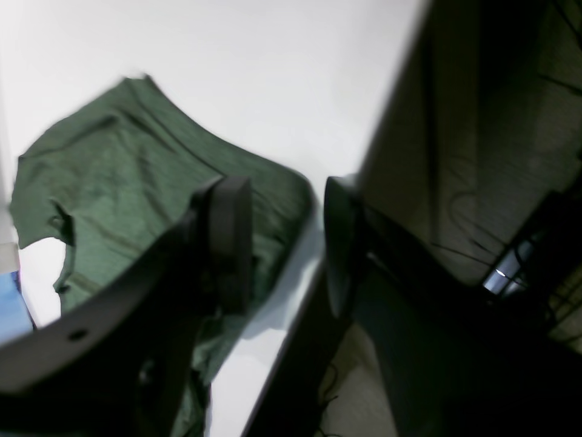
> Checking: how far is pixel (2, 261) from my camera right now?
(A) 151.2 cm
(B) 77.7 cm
(B) 77.7 cm
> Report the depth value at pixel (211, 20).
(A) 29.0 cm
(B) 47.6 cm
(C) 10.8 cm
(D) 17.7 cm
(D) 17.7 cm
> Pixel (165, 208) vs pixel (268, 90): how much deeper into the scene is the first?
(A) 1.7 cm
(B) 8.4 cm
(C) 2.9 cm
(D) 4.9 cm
(B) 8.4 cm
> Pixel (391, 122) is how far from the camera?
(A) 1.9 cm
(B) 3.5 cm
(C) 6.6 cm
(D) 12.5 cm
(D) 12.5 cm
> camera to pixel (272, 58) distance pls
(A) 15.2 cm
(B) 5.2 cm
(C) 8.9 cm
(A) 15.2 cm
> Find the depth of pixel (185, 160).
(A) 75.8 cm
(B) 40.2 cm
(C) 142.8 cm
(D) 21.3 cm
(D) 21.3 cm
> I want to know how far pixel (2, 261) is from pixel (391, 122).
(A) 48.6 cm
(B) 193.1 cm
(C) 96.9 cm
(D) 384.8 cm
(C) 96.9 cm
